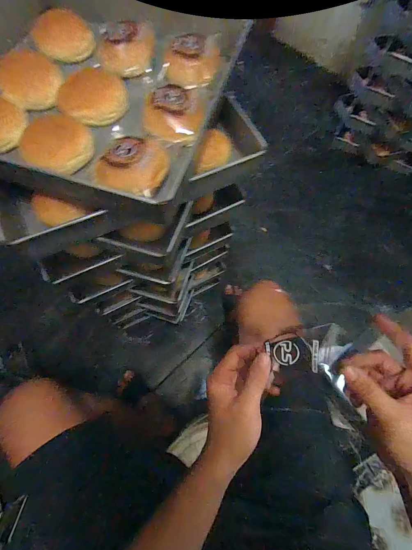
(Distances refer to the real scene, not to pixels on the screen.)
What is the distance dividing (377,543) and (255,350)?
232 millimetres

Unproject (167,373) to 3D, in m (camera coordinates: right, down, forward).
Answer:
(-0.138, 0.350, 0.906)

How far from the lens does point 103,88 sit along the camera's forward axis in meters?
0.420

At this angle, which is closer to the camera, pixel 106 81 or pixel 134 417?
pixel 106 81

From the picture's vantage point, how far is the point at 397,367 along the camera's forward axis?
289 mm

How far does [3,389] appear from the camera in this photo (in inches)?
21.62

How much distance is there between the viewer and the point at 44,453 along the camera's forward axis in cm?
65.7

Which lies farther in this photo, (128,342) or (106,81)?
(128,342)

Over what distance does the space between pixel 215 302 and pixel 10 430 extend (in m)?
0.664

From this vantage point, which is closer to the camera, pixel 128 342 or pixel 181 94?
pixel 181 94

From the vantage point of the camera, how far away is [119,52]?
16.81 inches

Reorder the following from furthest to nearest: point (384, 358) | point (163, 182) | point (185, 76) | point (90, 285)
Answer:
point (90, 285) → point (185, 76) → point (163, 182) → point (384, 358)

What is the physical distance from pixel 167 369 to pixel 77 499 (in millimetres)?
406

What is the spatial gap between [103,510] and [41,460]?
230 mm

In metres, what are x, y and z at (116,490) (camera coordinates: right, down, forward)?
(-0.259, 0.623, 0.740)

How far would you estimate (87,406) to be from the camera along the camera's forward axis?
2.498ft

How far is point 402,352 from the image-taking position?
0.289 m

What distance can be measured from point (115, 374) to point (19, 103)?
0.737m

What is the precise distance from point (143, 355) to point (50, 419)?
308 mm

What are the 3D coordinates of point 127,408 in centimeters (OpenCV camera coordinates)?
(-25.6, 43.3, 83.1)

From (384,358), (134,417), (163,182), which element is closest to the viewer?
(384,358)

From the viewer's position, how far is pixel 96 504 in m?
0.706

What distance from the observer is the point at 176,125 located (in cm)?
37.6
